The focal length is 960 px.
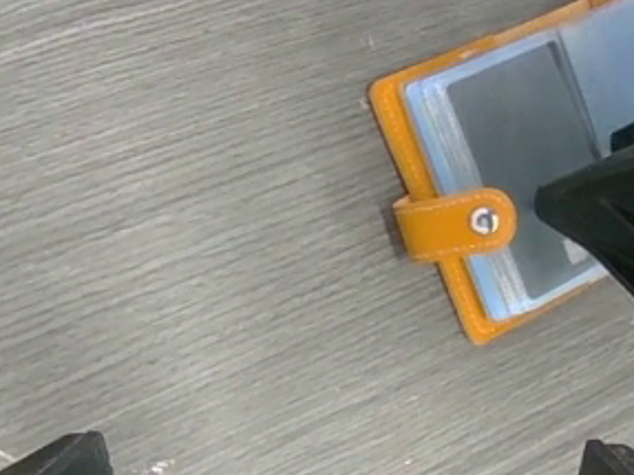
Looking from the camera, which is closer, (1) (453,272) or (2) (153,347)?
(2) (153,347)

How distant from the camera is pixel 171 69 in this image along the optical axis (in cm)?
32.5

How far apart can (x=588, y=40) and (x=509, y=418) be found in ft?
0.49

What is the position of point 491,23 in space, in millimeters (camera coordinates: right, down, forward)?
(67, -81, 372)

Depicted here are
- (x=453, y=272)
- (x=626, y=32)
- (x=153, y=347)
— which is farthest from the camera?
(x=626, y=32)

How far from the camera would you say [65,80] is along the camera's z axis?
1.025 feet

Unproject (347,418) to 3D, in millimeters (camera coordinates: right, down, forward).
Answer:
(11, 65, 337)

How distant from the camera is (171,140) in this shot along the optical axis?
323 millimetres

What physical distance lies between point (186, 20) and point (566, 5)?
154 millimetres

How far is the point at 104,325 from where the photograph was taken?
12.18 inches

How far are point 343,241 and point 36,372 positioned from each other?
113 mm

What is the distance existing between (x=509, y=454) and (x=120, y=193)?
0.572 ft

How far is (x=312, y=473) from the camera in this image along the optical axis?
0.33 metres

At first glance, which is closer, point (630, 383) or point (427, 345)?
point (427, 345)

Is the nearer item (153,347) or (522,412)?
(153,347)

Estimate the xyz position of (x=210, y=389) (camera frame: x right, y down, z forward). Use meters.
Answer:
(-0.035, 0.052, 0.320)

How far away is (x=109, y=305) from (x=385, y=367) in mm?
101

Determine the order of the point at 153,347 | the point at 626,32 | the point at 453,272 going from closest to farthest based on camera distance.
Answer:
the point at 153,347 → the point at 453,272 → the point at 626,32

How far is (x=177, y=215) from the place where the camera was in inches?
12.64

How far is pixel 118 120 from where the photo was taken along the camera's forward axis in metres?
0.32

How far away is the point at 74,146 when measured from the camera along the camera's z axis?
31.1 centimetres

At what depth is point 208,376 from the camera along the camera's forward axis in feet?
1.05

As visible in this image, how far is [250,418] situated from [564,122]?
0.529 feet
